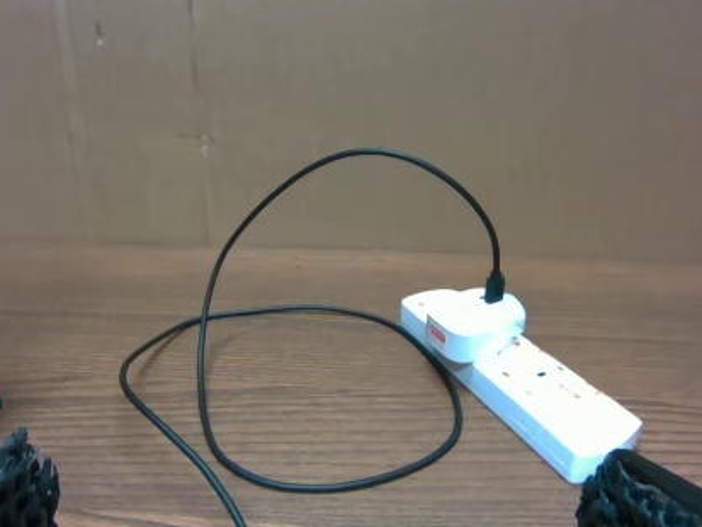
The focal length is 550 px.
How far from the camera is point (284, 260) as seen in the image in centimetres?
61.1

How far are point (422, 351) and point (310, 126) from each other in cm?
27.1

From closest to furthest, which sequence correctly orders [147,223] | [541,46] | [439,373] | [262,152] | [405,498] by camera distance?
1. [405,498]
2. [439,373]
3. [541,46]
4. [262,152]
5. [147,223]

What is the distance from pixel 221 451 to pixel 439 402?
0.16 m

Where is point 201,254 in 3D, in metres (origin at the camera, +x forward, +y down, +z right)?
(0.621, -0.011, -0.170)

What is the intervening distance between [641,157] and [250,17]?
42.3 cm

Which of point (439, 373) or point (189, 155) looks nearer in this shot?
point (439, 373)

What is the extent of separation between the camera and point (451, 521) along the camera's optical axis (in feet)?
1.00

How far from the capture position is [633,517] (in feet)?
0.28

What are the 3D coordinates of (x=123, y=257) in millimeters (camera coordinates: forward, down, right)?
(608, -7, -255)

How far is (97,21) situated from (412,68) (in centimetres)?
32.0

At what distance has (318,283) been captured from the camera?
56.1 cm

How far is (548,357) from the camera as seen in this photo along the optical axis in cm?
40.0

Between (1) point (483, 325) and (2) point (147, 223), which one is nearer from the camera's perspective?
(1) point (483, 325)

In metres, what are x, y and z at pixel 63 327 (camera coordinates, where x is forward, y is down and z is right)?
(0.477, 0.056, -0.254)

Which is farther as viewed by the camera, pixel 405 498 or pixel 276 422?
pixel 276 422

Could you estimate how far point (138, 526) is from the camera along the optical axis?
29.6cm

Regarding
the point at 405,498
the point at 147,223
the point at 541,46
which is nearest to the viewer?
the point at 405,498

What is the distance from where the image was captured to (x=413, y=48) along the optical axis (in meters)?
0.55

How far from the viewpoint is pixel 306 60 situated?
556mm

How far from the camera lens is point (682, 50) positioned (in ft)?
1.76

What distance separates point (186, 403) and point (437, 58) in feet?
1.31

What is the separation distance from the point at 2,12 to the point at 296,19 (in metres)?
0.30
